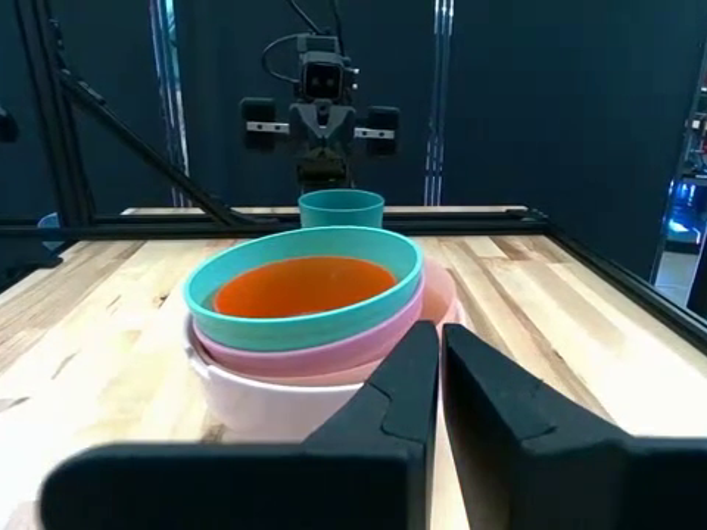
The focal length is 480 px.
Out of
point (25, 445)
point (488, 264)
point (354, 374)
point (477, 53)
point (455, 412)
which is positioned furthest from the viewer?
point (477, 53)

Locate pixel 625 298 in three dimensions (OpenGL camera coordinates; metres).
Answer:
(0.323, -0.039, -0.542)

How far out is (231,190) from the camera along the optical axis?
5.519 ft

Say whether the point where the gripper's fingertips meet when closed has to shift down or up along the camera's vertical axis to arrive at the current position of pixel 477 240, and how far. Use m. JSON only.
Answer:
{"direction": "up", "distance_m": 0.058}

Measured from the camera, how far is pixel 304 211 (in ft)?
1.405

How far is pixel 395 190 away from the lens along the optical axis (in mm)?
1669

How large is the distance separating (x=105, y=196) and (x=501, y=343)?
124.5cm

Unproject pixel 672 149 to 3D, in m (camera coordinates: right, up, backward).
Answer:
(1.092, 0.397, -1.543)

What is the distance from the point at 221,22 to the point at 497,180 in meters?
1.015

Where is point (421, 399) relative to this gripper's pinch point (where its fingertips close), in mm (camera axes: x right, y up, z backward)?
(-10, 0, 40)

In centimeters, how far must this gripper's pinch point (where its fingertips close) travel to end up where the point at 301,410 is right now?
15.3

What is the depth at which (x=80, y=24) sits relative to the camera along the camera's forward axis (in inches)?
59.95

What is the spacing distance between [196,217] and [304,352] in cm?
61.8

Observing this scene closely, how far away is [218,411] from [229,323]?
5.7 centimetres

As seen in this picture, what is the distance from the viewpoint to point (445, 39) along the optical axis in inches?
58.51

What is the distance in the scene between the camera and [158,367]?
0.426 metres

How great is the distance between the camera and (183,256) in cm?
68.4

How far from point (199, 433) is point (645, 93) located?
170.5cm

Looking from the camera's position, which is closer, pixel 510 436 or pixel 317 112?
pixel 510 436

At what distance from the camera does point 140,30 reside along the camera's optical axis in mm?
1518

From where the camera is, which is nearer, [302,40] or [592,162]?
[302,40]

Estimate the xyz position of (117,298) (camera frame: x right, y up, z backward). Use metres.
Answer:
(-0.265, -0.037, -0.560)

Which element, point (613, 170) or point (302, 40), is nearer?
point (302, 40)

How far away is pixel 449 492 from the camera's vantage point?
0.290 metres

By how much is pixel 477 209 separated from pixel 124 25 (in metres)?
1.287

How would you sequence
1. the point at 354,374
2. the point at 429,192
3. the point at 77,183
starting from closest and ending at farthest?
the point at 354,374, the point at 77,183, the point at 429,192

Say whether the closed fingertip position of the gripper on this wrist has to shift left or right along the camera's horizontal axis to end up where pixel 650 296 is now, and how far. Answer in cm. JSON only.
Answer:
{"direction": "right", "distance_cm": 31.8}
